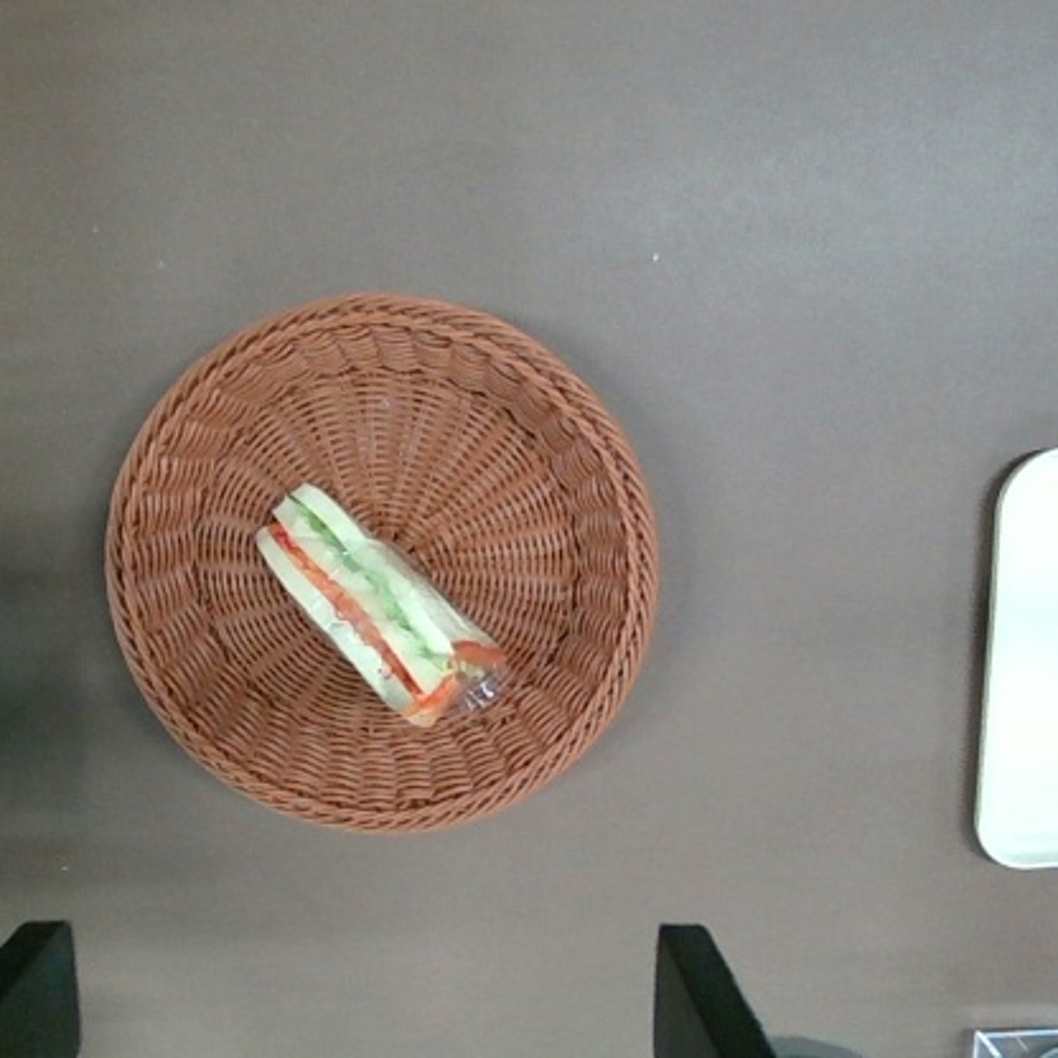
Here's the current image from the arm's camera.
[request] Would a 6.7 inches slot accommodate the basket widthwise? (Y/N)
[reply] N
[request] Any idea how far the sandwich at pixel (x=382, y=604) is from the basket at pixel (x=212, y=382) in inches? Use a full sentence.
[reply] The straight-line distance between the sandwich and the basket is 5.6 inches.
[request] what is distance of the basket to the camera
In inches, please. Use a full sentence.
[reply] In this image, the depth of the basket is roughly 19.7 inches.
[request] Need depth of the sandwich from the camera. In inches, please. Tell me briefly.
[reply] The camera depth at the sandwich is 19.2 inches.
